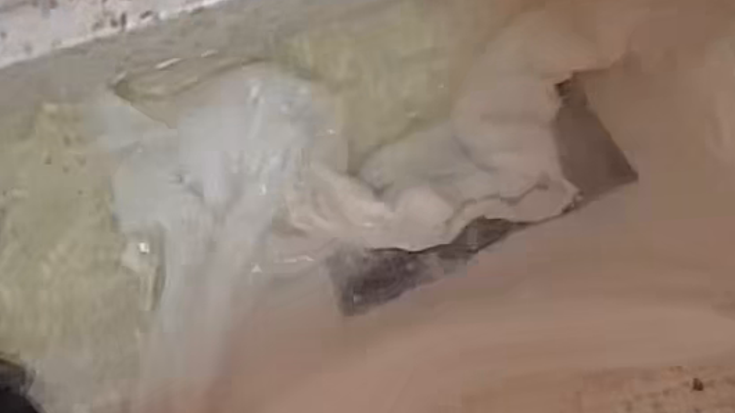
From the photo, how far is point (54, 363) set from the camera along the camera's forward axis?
1.909 ft

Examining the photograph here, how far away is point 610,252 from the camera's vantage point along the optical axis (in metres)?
0.546

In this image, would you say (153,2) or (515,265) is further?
(515,265)

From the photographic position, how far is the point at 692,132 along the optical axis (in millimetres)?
556

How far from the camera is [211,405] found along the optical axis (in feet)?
1.746

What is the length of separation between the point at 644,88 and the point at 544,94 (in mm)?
61

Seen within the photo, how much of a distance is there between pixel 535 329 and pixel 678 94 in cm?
17.1

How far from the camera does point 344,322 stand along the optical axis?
550mm

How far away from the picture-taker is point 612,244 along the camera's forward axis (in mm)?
548

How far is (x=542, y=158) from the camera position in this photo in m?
0.564

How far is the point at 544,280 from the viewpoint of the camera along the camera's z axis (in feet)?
1.792

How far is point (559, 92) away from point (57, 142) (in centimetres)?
34.8

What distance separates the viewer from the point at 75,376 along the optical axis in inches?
22.94

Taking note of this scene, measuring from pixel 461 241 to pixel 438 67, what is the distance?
0.391ft

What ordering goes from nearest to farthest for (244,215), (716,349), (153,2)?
(153,2), (716,349), (244,215)

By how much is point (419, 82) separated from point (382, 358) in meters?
0.185

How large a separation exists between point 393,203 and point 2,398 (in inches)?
11.62

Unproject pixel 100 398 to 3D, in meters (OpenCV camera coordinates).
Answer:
(-0.183, 0.132, 0.570)

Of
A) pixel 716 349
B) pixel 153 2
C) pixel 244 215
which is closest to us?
pixel 153 2

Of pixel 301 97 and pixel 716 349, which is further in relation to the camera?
pixel 301 97

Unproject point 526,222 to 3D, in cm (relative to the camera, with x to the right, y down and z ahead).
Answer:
(9.9, 1.1, 56.0)

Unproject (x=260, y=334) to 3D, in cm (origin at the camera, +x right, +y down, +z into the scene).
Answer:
(-6.9, 8.2, 54.4)
